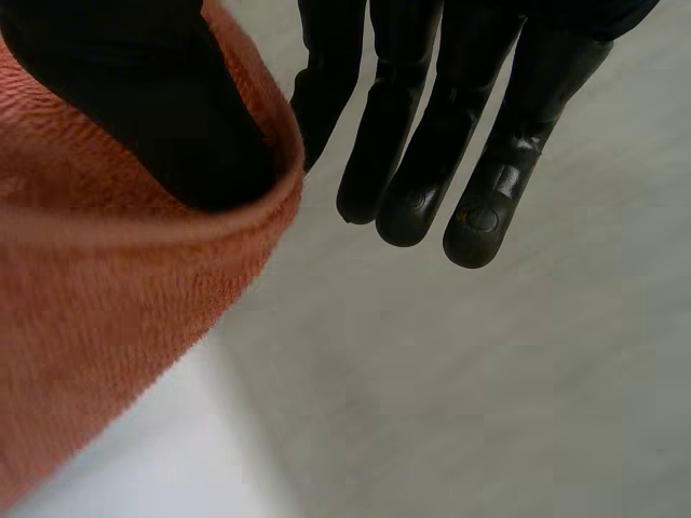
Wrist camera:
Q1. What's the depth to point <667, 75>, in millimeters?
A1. 472 millimeters.

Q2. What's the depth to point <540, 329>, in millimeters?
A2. 501 millimeters.

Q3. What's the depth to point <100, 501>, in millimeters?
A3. 329 millimeters.

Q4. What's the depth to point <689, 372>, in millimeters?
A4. 464 millimeters.

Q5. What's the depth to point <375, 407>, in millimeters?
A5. 547 millimeters.

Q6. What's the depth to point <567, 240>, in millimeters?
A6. 495 millimeters.

